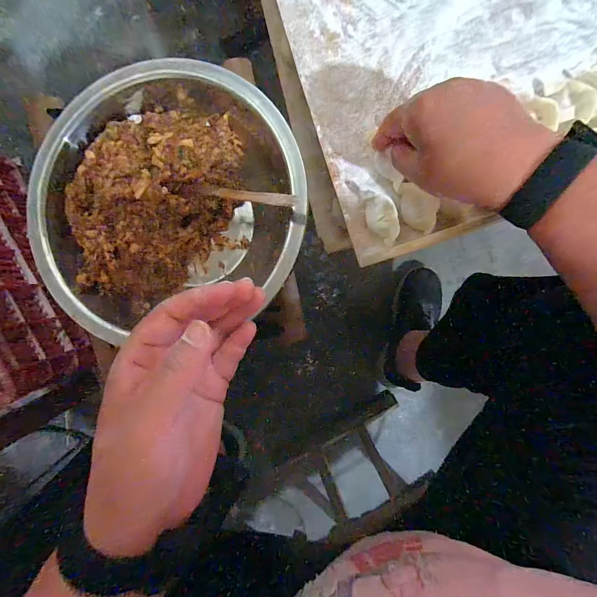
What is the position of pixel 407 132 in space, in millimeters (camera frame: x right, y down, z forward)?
(84, -128, 242)

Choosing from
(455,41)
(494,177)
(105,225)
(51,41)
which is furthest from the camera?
(51,41)

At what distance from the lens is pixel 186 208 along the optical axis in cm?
32.9

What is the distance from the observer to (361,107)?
323 millimetres

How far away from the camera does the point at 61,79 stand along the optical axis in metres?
0.645

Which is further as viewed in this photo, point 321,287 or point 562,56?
point 321,287

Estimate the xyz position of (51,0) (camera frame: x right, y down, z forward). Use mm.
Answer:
(-468, -563, 595)

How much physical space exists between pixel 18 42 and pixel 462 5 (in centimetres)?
79.3

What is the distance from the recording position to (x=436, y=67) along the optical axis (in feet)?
1.066

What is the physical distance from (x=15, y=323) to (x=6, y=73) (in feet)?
1.703

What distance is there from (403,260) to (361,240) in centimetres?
42.2

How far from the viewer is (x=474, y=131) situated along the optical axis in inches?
8.25

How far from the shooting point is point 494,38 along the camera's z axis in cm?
32.7

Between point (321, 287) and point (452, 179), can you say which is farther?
point (321, 287)

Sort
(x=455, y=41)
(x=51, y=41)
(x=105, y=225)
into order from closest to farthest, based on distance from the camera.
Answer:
(x=105, y=225)
(x=455, y=41)
(x=51, y=41)

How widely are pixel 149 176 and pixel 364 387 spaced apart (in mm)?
622

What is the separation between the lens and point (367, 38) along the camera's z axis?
318 mm

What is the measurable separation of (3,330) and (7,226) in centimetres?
22.4

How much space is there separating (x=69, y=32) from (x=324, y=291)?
0.727 m

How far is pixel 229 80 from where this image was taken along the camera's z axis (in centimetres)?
28.8

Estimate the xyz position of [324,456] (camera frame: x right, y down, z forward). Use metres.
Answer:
(0.057, 0.353, 0.702)

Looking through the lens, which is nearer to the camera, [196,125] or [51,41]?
[196,125]

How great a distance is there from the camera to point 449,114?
0.214 metres
